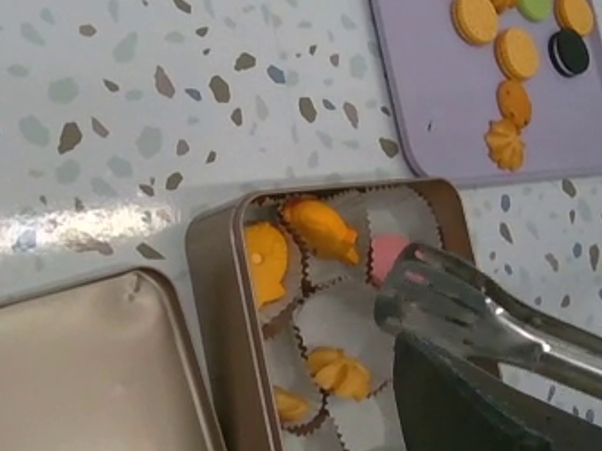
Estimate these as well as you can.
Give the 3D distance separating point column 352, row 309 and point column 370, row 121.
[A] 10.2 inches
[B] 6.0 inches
[B] 6.0 inches
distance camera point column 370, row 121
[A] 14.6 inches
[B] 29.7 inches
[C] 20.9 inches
[C] 20.9 inches
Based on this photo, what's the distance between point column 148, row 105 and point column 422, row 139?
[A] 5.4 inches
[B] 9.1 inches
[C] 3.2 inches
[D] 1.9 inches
[B] 9.1 inches
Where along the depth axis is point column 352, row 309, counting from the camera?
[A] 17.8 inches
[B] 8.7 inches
[A] 17.8 inches
